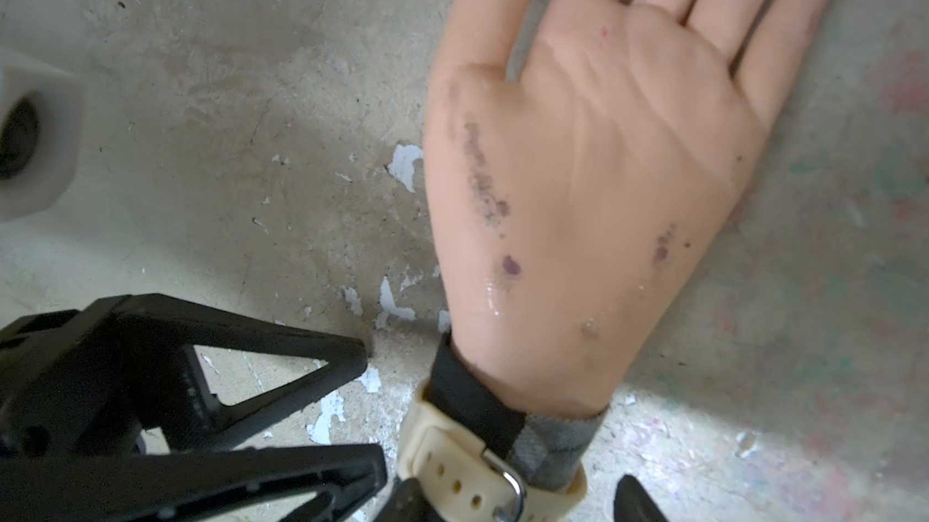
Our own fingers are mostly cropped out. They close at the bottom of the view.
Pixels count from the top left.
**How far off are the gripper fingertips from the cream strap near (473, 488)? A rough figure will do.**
12mm

